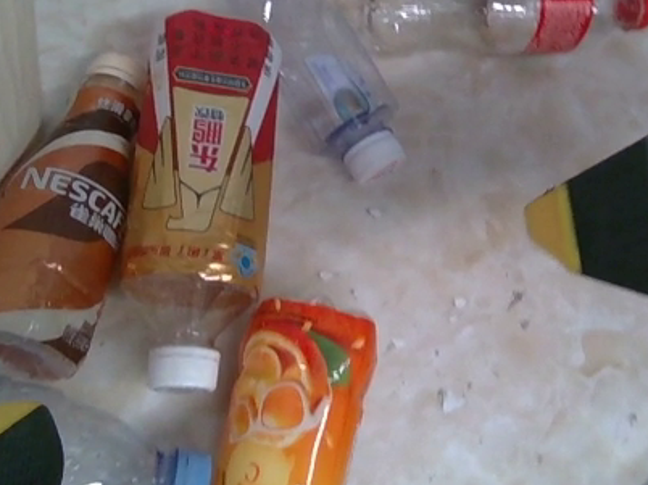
The red-and-gold bottle at pixel x=202, y=187 vs. the orange bottle at pixel x=286, y=437: which is closer to the gripper fingertips?
A. the red-and-gold bottle
B. the orange bottle
B.
How should the gripper move sideways to get away from the brown bottle at pixel x=65, y=244: to the left or to the right?
A. left
B. right
B.
Which way, up or down in the image, would the brown bottle at pixel x=65, y=244 have to slide to end up at the orange bottle at pixel x=286, y=437?
A. down
B. up
A.
Would the fingertips move past the brown bottle at pixel x=65, y=244 with the gripper advancing 3 inches?
A. No
B. Yes
A.
